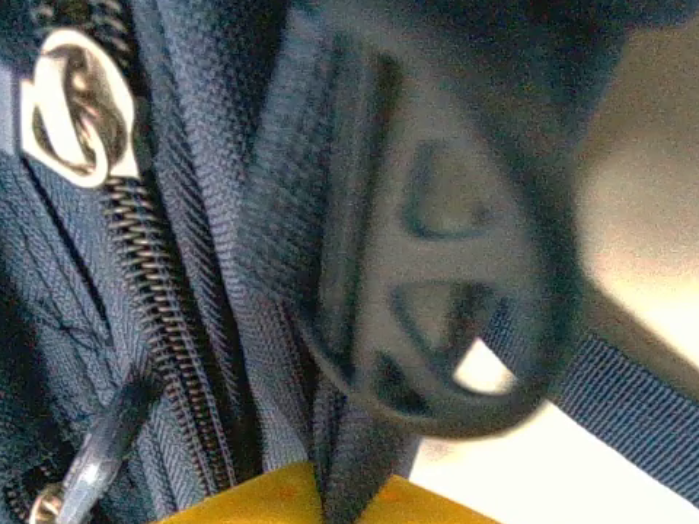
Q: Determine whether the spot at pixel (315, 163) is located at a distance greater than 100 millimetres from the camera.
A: No.
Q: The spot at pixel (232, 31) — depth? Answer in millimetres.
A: 71
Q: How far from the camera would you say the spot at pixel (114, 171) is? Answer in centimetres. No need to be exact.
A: 9
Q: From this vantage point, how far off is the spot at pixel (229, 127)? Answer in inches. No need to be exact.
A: 3
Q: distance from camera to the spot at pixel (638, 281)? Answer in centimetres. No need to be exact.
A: 11
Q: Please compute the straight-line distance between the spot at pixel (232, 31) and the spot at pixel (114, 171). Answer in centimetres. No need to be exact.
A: 3
